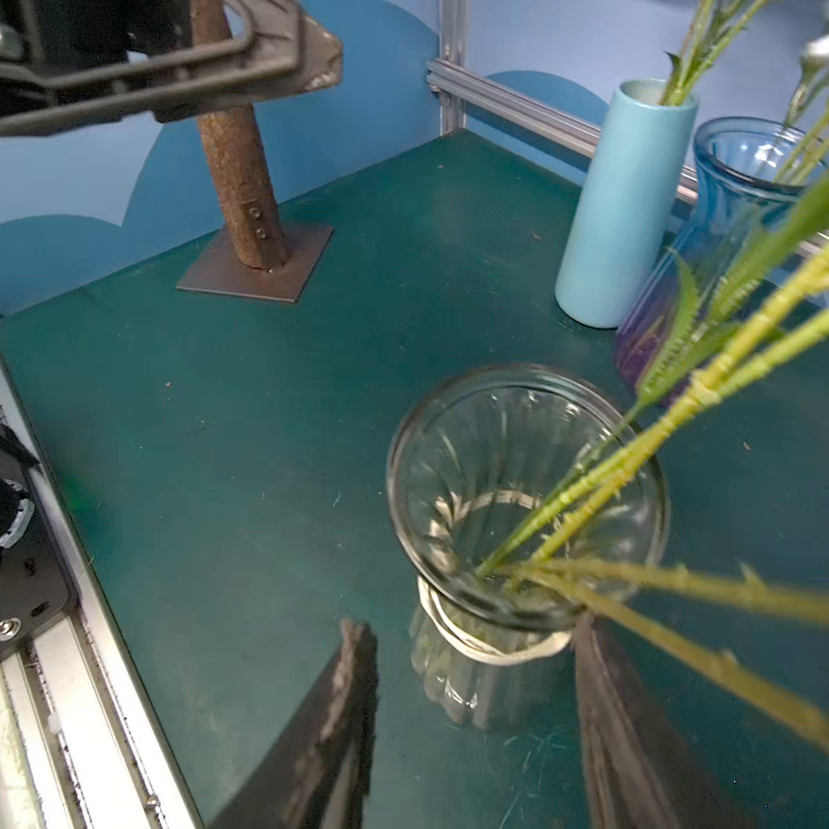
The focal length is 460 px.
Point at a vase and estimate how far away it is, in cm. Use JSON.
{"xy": [629, 191], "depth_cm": 41.3}
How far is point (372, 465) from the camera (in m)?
0.421
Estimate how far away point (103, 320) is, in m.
0.529
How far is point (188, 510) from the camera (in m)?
0.387
